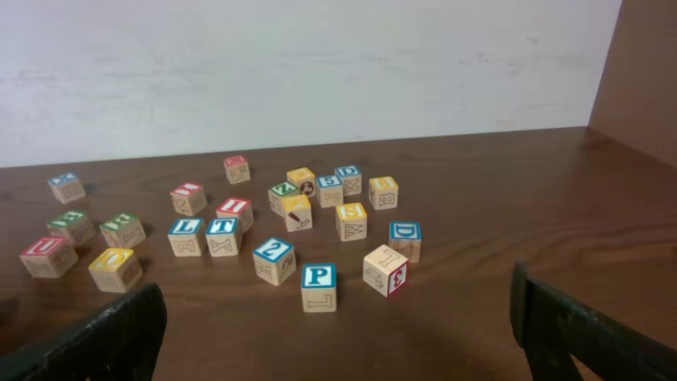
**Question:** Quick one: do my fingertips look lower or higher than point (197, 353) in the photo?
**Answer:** Higher.

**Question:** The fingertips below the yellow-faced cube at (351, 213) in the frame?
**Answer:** Yes.

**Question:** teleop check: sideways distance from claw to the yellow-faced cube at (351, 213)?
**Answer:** 0.6 in to the right.

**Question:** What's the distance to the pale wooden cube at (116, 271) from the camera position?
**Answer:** ~12.3 in.

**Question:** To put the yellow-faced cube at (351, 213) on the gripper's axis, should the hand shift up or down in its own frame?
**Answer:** Down.

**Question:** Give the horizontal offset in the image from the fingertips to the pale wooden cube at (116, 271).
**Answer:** 8.0 in to the left.

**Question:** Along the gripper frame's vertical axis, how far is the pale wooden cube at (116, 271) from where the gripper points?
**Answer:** 5.0 in down.

